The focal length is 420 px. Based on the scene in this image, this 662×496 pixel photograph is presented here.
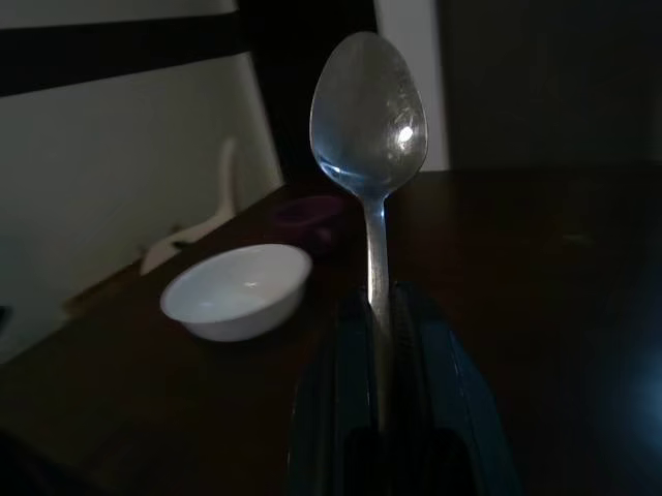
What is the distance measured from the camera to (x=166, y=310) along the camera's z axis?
0.41 meters

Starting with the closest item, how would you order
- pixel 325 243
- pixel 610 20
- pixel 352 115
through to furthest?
pixel 352 115, pixel 325 243, pixel 610 20

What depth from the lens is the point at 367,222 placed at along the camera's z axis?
0.407 feet

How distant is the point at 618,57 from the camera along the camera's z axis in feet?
2.78

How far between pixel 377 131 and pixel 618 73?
0.97 metres

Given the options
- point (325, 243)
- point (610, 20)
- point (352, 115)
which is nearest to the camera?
point (352, 115)

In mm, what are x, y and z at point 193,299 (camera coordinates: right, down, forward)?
(-148, 62, 451)

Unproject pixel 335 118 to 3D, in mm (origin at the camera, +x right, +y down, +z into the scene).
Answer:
(1, -38, 130)

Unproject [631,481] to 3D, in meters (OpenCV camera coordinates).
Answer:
(0.149, 0.120, 0.214)

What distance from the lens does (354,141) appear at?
0.13 meters

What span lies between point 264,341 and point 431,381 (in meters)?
0.33

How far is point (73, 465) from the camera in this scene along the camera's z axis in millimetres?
300

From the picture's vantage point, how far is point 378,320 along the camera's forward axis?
0.10 metres

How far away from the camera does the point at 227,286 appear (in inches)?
18.59

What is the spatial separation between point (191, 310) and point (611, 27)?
0.93 m

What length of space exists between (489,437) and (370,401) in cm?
1.9

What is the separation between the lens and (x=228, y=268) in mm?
489

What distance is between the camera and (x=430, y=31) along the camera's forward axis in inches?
38.92

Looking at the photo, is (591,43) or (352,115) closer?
(352,115)

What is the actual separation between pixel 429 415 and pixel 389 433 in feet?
0.05

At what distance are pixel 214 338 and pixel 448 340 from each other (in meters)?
0.34

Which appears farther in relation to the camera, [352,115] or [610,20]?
[610,20]
